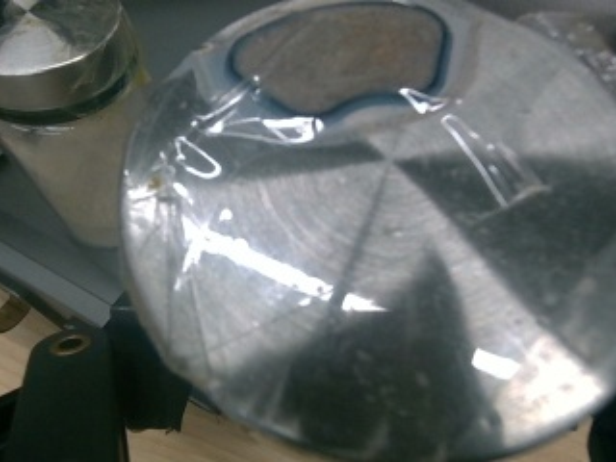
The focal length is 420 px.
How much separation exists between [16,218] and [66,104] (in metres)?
0.098

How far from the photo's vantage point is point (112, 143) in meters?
0.161

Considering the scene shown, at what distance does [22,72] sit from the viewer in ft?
0.418

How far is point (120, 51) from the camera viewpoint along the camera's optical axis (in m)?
0.145

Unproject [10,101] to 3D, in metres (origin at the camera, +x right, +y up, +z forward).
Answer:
(-0.097, 0.042, 0.133)

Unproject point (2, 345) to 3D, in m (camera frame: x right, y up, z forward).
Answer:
(-0.215, -0.081, 0.288)

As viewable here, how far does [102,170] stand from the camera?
0.551ft

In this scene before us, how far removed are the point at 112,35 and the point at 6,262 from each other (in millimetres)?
117

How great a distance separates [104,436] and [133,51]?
145 mm

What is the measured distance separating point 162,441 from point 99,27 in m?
0.251

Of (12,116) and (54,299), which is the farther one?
(54,299)

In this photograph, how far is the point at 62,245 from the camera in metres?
0.202

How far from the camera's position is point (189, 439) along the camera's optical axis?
0.278 meters

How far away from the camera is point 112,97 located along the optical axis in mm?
149

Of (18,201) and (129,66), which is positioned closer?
(129,66)

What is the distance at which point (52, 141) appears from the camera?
149mm

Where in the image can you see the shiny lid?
[393, 220]
